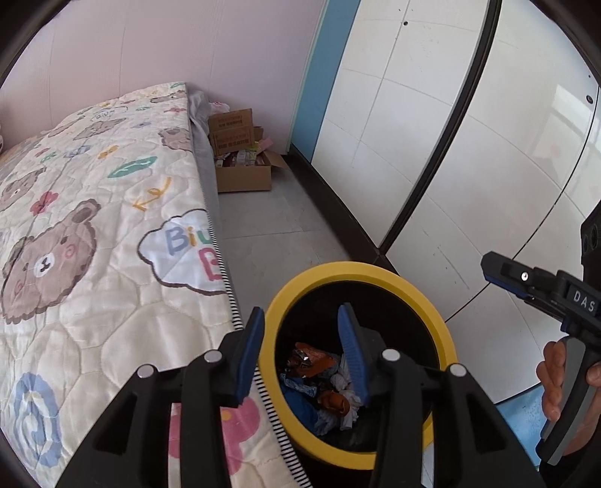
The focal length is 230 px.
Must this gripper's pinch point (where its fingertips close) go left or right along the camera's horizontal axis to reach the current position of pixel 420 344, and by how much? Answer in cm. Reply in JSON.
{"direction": "right", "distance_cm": 19.1}

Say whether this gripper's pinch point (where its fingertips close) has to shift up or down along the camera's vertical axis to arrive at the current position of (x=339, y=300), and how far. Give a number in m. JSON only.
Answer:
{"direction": "down", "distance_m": 0.032}

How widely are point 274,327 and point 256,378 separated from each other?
6.7cm

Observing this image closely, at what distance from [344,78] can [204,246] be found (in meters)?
1.129

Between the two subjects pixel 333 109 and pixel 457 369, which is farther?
pixel 333 109

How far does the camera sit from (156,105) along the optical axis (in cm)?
67.8

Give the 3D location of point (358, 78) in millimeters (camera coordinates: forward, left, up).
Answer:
(805, -265, 810)

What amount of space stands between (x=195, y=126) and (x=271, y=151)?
1.085 m

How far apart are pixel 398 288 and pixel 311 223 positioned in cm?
97.2

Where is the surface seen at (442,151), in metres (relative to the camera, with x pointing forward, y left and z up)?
(0.568, -0.443, 0.324)

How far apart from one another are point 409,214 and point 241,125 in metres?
1.022

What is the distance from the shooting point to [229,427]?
0.137 m

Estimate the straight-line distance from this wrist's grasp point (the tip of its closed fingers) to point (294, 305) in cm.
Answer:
15.0

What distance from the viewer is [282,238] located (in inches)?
44.74

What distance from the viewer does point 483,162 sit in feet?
1.487

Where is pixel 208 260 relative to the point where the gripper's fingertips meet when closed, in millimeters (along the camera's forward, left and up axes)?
(112, 102, 29)

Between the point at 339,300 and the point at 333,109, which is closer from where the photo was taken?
the point at 339,300

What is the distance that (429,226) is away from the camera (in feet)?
2.233

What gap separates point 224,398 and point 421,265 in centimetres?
80.7

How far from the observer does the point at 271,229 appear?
1.159 m

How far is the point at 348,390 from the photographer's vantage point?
0.382 meters

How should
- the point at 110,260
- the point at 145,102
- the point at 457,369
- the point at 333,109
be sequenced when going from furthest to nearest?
the point at 333,109
the point at 145,102
the point at 110,260
the point at 457,369

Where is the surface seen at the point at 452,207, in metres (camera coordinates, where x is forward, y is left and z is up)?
(0.588, -0.464, 0.146)

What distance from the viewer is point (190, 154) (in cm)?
41.1

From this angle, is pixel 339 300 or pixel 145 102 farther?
pixel 145 102

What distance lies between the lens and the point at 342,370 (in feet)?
1.400

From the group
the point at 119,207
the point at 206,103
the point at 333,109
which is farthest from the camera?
the point at 333,109
